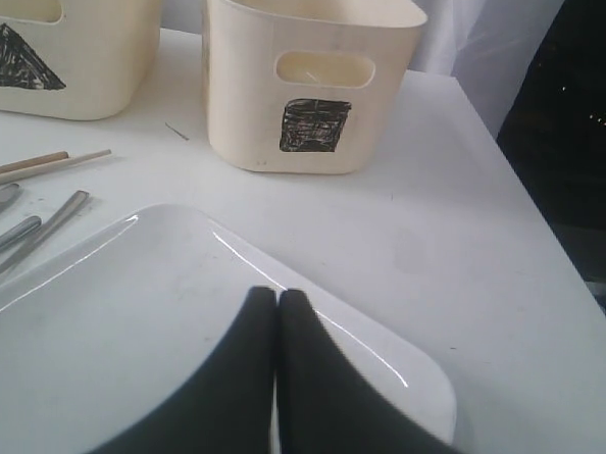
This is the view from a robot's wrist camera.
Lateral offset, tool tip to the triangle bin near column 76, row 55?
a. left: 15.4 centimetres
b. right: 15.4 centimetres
a
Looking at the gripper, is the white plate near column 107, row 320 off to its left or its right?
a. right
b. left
b
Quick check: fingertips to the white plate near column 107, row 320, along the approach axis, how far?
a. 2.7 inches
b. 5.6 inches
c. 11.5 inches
b
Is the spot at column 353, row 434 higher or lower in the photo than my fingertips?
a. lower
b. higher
a
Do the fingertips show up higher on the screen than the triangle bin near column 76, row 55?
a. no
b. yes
a
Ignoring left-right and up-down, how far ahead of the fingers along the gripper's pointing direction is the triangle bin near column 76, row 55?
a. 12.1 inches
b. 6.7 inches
a
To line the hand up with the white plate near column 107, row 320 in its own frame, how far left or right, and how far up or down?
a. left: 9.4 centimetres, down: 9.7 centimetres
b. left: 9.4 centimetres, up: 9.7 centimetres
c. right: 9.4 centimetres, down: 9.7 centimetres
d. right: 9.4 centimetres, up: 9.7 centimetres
a
